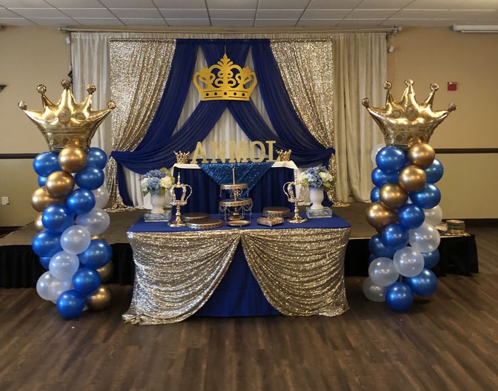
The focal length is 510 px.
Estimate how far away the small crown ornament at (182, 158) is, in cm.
612.1
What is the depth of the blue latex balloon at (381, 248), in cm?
428.1
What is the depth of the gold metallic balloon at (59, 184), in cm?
390.2
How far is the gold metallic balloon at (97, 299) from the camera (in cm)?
422.7
